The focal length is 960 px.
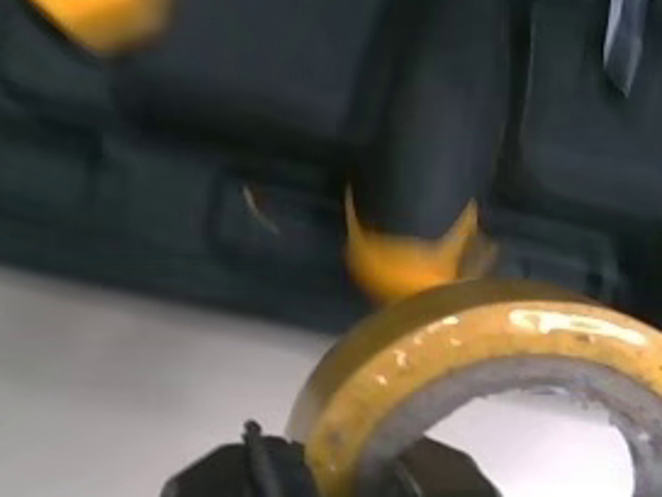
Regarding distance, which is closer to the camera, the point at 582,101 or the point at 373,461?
the point at 373,461

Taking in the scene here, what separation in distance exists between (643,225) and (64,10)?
0.105 meters

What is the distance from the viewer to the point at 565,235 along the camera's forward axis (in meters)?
0.175

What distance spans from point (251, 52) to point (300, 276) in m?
0.039

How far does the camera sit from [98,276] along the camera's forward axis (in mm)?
167

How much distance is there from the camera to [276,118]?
16.7cm

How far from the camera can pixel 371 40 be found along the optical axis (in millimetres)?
169

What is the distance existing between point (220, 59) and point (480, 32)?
4.4 centimetres

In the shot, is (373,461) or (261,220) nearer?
(373,461)

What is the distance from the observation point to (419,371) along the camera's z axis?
3.39 inches

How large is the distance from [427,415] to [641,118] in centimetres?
10.8

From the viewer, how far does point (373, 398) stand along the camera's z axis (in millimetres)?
86

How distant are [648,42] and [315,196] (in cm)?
6.6

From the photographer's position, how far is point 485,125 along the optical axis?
0.542 feet

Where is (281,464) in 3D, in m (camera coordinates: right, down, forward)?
(-0.004, 0.018, 0.079)

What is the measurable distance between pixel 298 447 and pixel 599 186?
10.6 centimetres

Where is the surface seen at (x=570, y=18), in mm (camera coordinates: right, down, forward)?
(42, -41, 179)

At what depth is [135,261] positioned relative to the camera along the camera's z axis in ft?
0.555

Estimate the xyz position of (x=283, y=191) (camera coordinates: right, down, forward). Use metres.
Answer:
(-0.009, -0.010, 0.174)

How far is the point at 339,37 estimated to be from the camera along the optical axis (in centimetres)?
17.0
